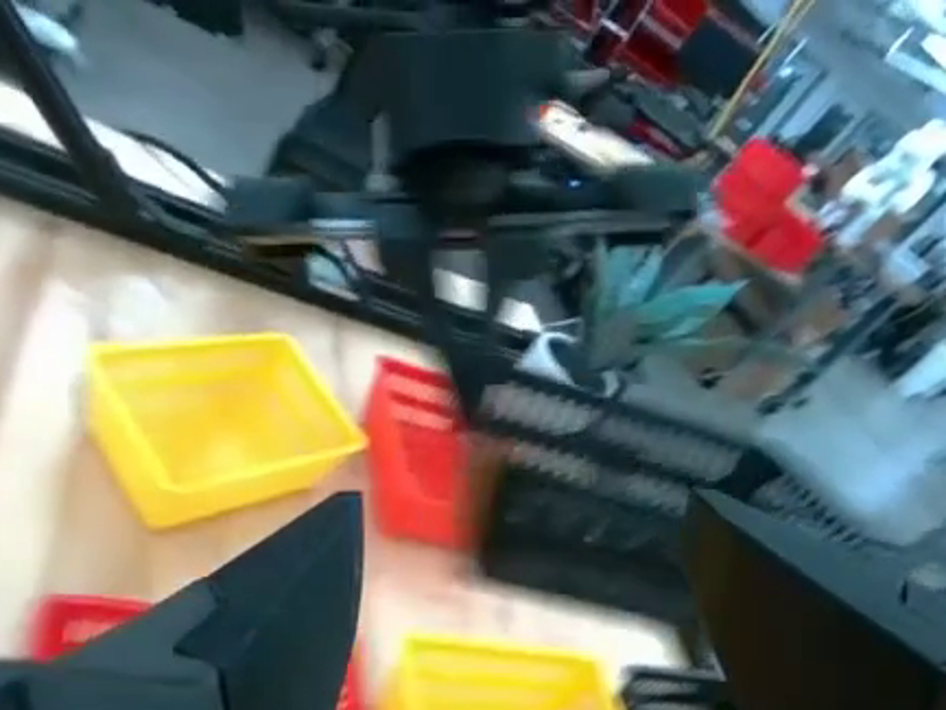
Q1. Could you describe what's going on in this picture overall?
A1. A tilted, somewhat blurry view looks past two dark gripper fingers at a light wooden surface holding yellow, red and black plastic containers. Behind it is a cluttered indoor space with a grey floor, assorted equipment and a green-leaved plant.

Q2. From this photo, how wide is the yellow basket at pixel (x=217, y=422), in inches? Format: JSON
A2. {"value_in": 6.3}

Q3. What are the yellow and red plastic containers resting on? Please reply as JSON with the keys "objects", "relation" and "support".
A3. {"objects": "yellow and red plastic containers", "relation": "on", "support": "light wooden surface"}

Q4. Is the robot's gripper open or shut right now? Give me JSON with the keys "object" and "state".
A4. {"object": "gripper", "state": "open"}

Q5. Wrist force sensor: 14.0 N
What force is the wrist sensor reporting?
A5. The wrist force sensor reads 14.0 N.

